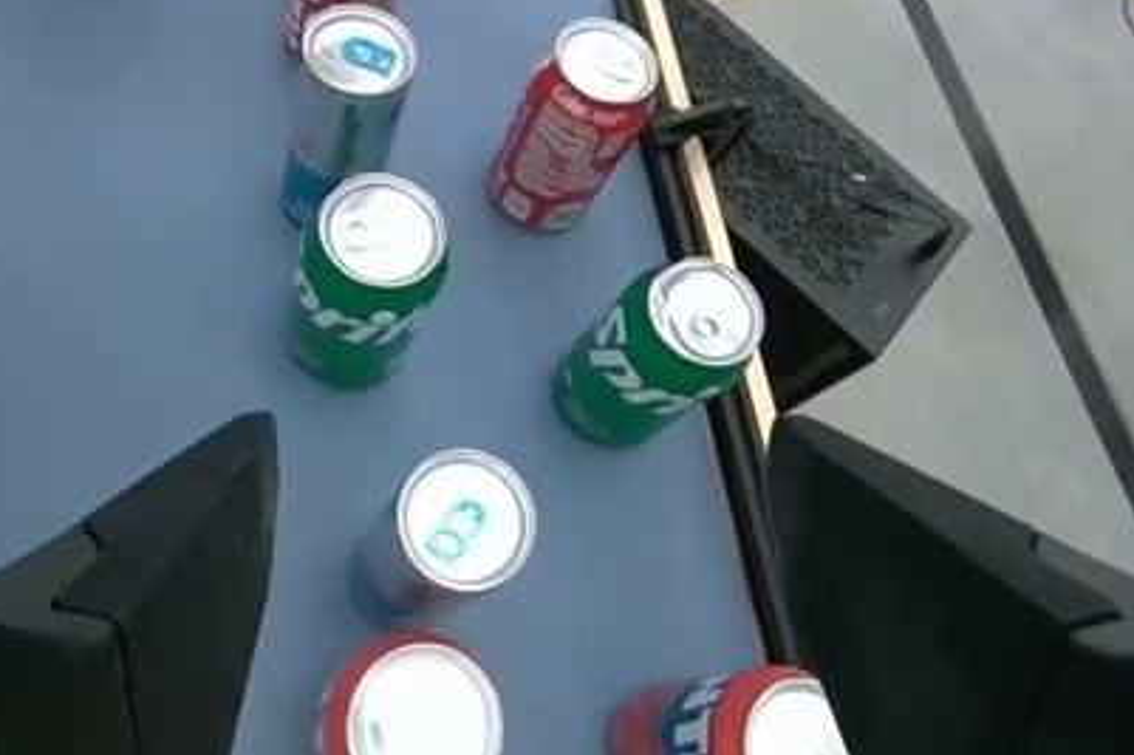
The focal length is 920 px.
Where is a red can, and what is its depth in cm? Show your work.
Pixel: (422, 722)
Edges: (320, 718), (501, 718)
Size in pixels = 501 - 320 = 181 px
Actual size ≈ 6.1 cm
Distance = focal length * actual size / size in pixels = 920 * 6.1 / 181 = 31.0 cm
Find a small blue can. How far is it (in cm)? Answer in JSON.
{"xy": [456, 530], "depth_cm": 32.6}
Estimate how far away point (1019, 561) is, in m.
0.07
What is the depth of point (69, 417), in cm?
44.5
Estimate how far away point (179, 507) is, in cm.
7.8
